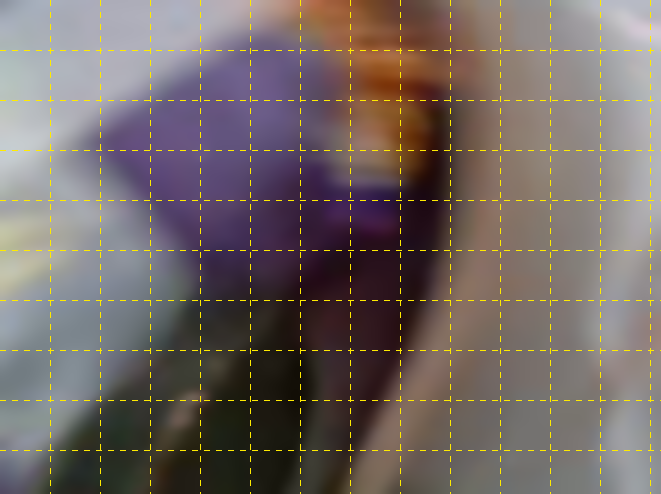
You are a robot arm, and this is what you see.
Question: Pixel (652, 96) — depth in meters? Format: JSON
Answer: {"result_m": 0.154}

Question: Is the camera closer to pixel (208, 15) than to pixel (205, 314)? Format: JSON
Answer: {"result": false}

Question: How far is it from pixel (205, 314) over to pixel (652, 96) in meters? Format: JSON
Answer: {"result_m": 0.095}

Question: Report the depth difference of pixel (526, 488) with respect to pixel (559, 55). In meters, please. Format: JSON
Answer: {"result_m": -0.068}

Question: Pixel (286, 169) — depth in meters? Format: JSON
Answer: {"result_m": 0.110}

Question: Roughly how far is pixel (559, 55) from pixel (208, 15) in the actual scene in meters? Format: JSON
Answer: {"result_m": 0.076}

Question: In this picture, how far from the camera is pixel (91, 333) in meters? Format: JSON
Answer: {"result_m": 0.104}

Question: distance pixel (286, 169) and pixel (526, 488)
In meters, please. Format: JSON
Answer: {"result_m": 0.045}

